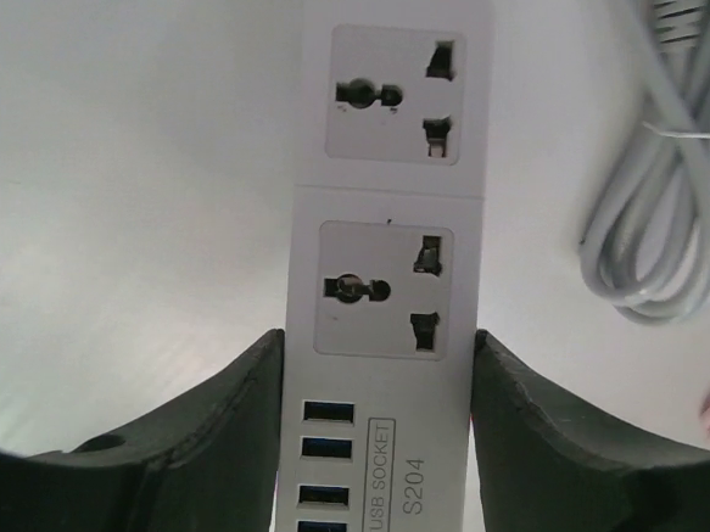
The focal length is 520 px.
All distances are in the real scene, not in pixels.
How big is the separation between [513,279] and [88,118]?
16.9cm

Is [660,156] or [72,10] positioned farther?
[660,156]

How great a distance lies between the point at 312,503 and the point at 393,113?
97 mm

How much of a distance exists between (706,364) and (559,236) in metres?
0.145

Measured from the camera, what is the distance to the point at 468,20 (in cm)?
12.6

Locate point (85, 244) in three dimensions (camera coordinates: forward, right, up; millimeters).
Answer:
(174, -87, 7)

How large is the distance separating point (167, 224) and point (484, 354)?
0.114 metres

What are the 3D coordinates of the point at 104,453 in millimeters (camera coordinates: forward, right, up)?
(66, -31, -23)

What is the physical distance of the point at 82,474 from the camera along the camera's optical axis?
1.86 inches

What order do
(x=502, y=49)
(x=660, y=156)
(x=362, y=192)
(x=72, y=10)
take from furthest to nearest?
(x=660, y=156), (x=502, y=49), (x=72, y=10), (x=362, y=192)

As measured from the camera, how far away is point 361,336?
129 millimetres

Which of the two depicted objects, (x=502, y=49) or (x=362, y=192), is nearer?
(x=362, y=192)

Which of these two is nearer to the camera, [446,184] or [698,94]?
[446,184]

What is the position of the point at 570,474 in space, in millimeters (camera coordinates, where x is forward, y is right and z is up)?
(65, 28, -27)

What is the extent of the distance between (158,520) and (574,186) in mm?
201

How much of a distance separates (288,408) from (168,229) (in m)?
0.083

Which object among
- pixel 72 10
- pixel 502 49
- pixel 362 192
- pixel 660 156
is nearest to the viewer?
pixel 362 192

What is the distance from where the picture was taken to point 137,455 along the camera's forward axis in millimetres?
64

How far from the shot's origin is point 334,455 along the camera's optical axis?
128mm

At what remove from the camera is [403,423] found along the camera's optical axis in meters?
0.129

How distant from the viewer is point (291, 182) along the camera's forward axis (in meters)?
0.184

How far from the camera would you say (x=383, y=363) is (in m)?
0.130

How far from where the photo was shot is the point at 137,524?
0.058 m
